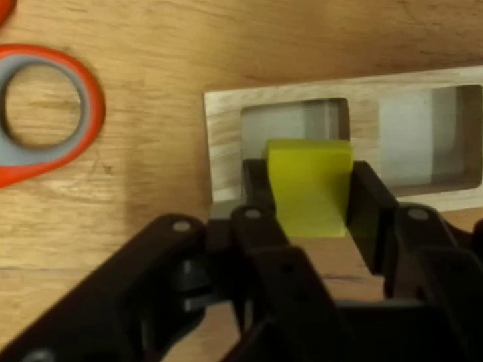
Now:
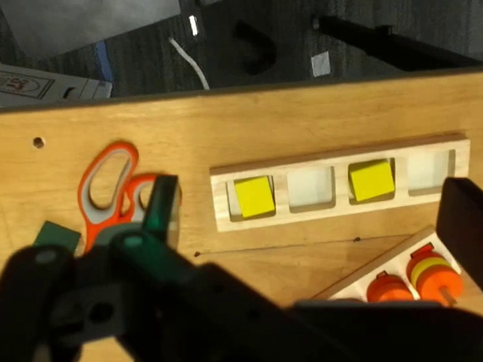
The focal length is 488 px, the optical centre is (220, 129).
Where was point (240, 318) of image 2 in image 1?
on the gripper
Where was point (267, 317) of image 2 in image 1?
on the gripper
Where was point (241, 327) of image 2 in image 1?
on the gripper
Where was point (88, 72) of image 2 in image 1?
hidden
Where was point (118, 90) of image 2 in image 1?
hidden
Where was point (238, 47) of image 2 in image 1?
hidden
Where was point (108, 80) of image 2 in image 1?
hidden
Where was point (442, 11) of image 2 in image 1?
hidden
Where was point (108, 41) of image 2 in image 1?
hidden
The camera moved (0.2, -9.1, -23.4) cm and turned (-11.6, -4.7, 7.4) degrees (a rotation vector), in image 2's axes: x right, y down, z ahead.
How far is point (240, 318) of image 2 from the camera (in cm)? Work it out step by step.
Same point in image 1: it moves with the camera, so can't triangulate
Depth by eye ≈ 8.3 cm
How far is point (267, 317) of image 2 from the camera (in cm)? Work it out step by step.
Same point in image 1: it moves with the camera, so can't triangulate
Depth by eye ≈ 8.4 cm
